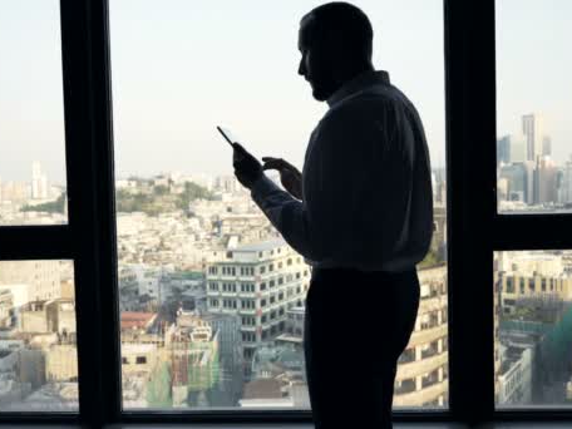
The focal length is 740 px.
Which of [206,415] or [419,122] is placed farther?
[206,415]

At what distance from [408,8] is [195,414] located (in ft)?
5.21

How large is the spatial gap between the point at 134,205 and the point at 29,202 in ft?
1.19

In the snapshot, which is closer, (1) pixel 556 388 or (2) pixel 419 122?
(2) pixel 419 122

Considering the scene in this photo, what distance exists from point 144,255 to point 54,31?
0.83 metres

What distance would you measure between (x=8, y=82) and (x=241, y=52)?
83cm

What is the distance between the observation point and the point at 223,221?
2575 mm

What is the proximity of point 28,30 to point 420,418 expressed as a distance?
6.27ft

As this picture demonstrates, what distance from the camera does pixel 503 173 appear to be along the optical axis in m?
2.53

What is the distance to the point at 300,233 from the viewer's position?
1.40m

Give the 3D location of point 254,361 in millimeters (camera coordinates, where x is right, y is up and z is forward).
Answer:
(-111, -512, 2583)

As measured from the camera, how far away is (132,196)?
2.61m

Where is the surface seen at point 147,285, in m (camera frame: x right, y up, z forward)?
(-0.49, -0.25, 2.62)

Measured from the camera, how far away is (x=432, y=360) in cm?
257

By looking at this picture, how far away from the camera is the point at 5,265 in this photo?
259 cm

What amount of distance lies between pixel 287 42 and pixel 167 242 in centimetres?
81

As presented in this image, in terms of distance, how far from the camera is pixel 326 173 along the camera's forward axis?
136cm

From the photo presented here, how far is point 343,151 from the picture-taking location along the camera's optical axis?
1.36 m

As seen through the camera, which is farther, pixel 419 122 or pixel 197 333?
pixel 197 333

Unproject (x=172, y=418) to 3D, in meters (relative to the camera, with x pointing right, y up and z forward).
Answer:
(-0.40, -0.72, 2.63)

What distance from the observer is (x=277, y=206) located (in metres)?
1.45
